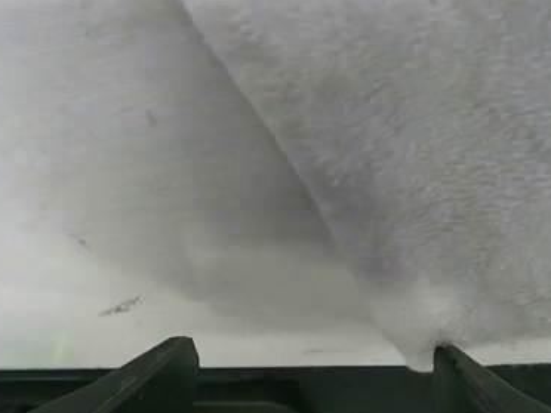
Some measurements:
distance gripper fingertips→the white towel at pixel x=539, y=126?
7.8 centimeters
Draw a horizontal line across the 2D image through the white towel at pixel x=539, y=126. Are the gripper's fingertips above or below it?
below
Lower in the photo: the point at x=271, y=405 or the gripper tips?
the point at x=271, y=405
